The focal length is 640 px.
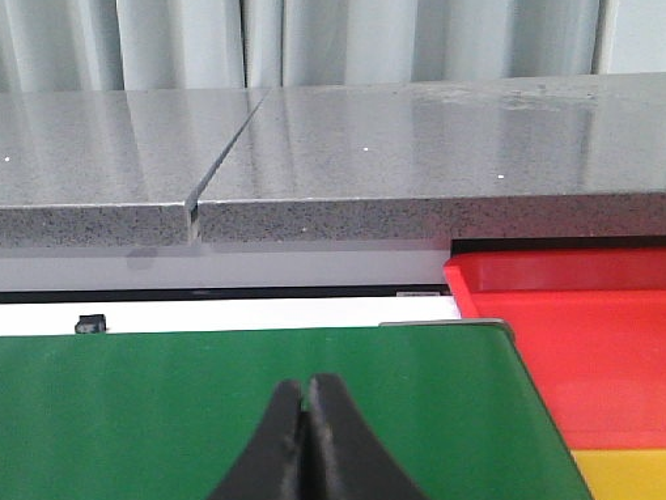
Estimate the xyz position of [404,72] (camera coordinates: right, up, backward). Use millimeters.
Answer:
(123, 305, -1121)

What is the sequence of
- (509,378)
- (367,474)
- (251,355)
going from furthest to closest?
(251,355)
(509,378)
(367,474)

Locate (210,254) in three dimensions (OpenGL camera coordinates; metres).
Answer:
(-0.108, -0.004, -0.559)

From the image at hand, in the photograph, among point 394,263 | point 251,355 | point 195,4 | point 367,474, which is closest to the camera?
point 367,474

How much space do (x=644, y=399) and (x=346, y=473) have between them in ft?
1.338

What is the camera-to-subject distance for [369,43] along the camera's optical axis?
1115mm

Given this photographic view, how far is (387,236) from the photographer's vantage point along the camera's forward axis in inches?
21.35

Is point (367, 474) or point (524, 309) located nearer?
point (367, 474)

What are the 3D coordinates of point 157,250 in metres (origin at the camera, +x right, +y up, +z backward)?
(-0.153, -0.001, -0.556)

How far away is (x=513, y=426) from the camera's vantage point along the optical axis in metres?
0.306

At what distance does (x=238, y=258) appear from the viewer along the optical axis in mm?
561

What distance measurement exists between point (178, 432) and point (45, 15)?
1.033 meters

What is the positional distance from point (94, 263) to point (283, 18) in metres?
0.660

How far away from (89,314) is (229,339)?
7.93 inches

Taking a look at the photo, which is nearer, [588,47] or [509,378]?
[509,378]

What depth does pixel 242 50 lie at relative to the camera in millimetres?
1104

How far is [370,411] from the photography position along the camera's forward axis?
1.043ft

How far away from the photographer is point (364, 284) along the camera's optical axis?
22.71 inches

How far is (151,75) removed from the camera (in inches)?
44.23

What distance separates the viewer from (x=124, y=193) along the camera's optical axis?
0.561 meters

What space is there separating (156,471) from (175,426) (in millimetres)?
31

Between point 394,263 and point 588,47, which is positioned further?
point 588,47

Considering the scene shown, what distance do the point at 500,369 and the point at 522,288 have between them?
0.765 feet
